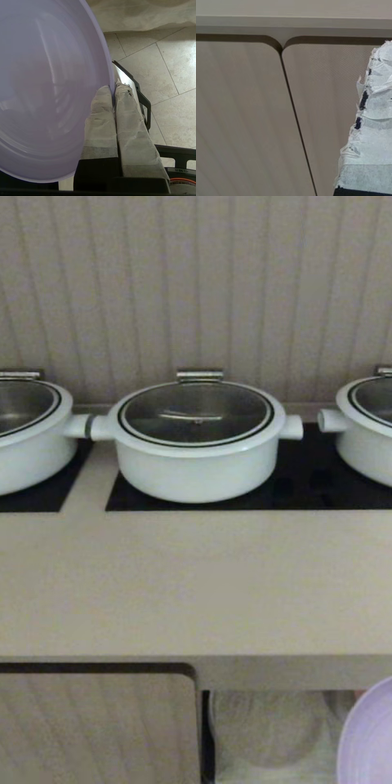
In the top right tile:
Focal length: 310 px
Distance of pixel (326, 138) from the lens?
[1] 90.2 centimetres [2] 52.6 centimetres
[2]
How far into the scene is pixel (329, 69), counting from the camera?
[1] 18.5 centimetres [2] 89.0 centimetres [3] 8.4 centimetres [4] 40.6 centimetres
[4]
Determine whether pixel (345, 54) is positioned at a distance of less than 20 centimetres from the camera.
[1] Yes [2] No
[2]
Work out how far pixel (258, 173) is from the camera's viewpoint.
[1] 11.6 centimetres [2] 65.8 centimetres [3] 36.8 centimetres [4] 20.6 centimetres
[2]
